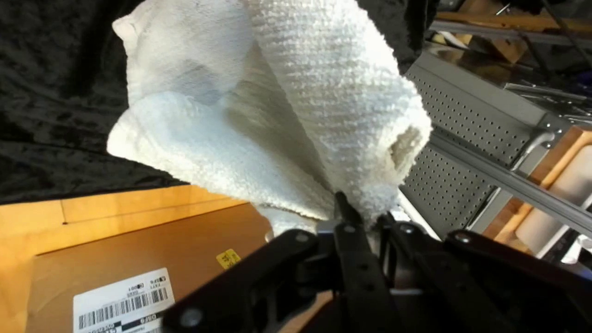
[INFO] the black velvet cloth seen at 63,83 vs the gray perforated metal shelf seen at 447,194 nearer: the black velvet cloth
